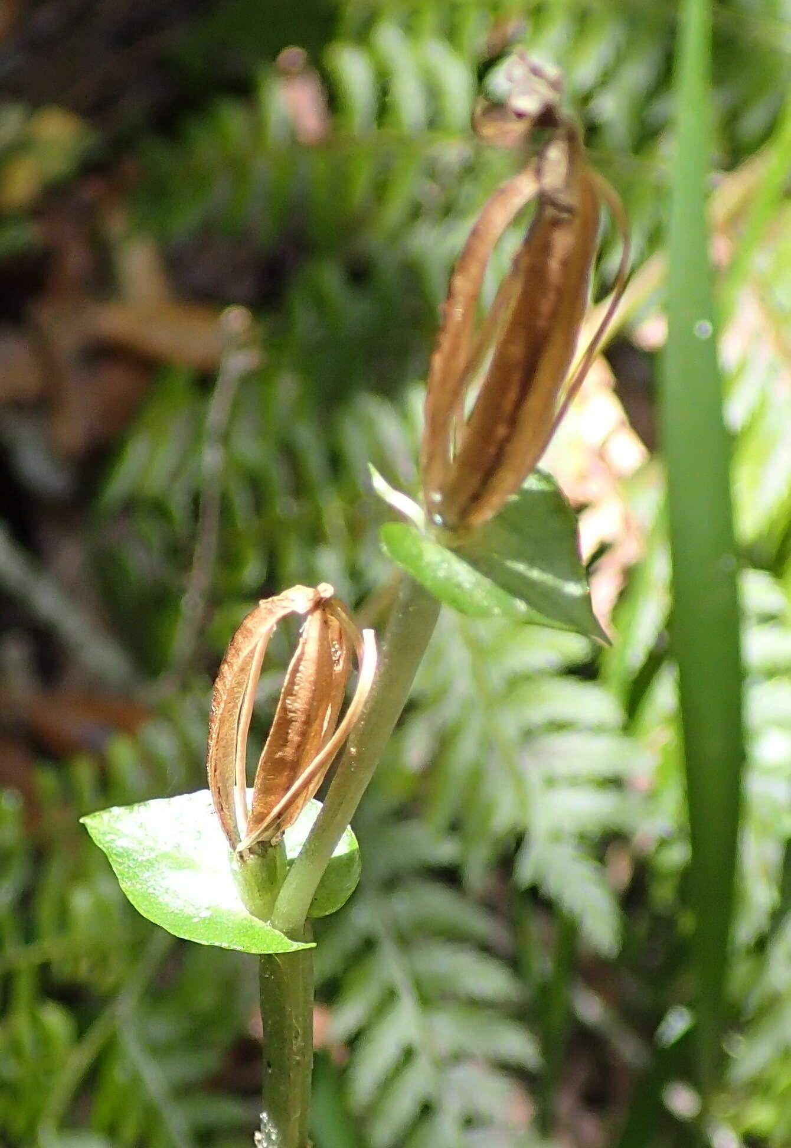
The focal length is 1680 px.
Question: Check whether the distance from the camera to the plant stem at (362, 747) exceeds 0.2 m.
Answer: No

Question: Please tell me the depth of the brown seed capsule at (515, 326) as seen from the camera.
Answer: 0.111 m

Question: How distant is the plant stem at (362, 747) from the brown seed capsule at (515, 326)?
Answer: 0.030 m

Question: Estimate depth: the spot at (510, 437).
Answer: 0.114 m

Question: Give me the range from the camera to the spot at (442, 499).
Answer: 0.121 m

